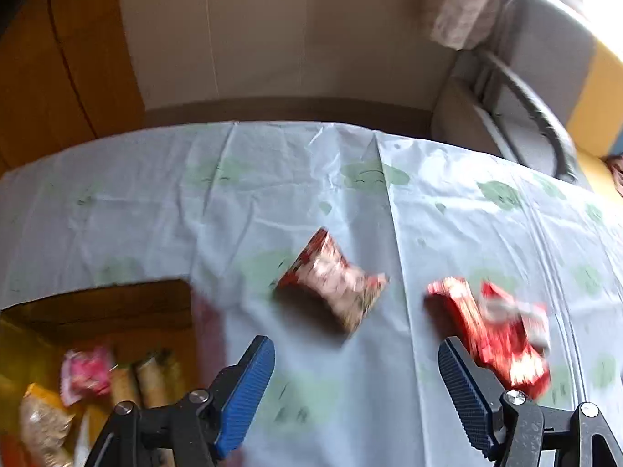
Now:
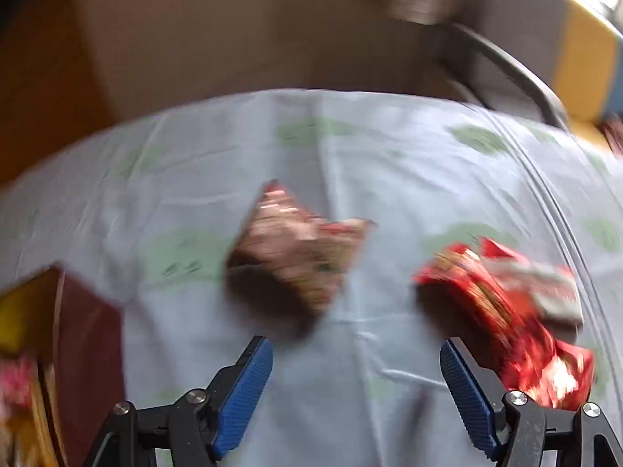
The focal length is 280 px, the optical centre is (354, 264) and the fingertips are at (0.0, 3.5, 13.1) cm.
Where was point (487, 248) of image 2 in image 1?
[484, 288]
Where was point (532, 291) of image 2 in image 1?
[512, 323]
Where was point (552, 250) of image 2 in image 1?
[541, 291]
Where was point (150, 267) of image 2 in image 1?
[250, 280]
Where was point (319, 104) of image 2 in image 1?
[377, 147]
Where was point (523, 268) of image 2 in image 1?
[508, 305]
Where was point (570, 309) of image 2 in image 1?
[540, 337]
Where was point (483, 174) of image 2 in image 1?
[500, 227]
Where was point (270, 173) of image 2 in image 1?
[344, 213]
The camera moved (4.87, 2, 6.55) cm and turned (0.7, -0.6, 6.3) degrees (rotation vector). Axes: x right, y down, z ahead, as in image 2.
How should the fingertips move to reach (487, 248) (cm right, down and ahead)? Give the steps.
Match in image 1: (484, 288)
Lens distortion: too large to triangulate
Estimated depth ≈ 15.2 cm
Right of the camera ≈ 7.8 cm
Down from the camera ≈ -0.9 cm
From the fingertips = (right, down, depth) − fingertips = (7.8, -0.9, 15.2) − (0.0, 3.5, 13.1) = (7.8, -4.4, 2.1) cm
Between the fingers? no
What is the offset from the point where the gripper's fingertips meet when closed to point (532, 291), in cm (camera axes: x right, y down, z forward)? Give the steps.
Match in image 1: (512, 323)
Lens distortion: too large to triangulate
Estimated depth ≈ 13.7 cm
Right of the camera ≈ 10.2 cm
Down from the camera ≈ 1.6 cm
From the fingertips = (right, down, depth) − fingertips = (10.2, 1.6, 13.7) − (0.0, 3.5, 13.1) = (10.2, -1.9, 0.6) cm
Between the fingers? no
